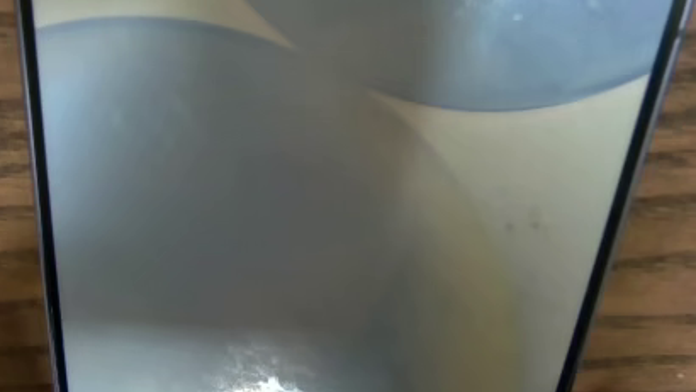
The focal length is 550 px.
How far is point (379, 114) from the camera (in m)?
0.070
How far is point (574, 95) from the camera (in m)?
0.070
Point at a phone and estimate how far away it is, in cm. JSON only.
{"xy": [342, 138], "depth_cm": 7.2}
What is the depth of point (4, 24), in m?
0.070
